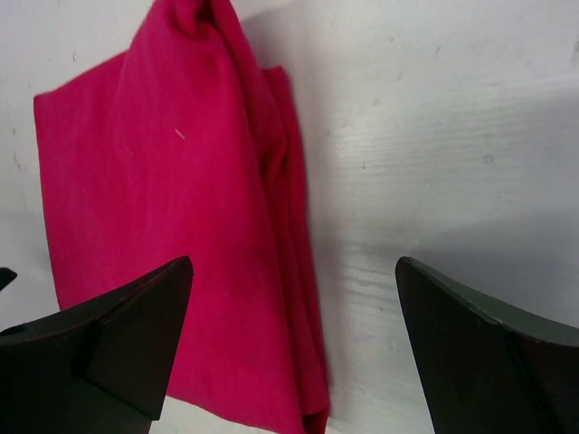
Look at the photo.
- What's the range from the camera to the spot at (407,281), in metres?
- 0.137 m.
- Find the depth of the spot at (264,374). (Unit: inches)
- 6.9 in.
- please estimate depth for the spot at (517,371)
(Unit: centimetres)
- 6.9 cm, roughly.
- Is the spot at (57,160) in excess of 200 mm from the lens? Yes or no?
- Yes.
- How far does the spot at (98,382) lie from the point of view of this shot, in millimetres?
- The spot at (98,382) sits about 80 mm away.
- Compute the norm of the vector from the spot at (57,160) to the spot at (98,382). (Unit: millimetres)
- Roughly 248 mm.
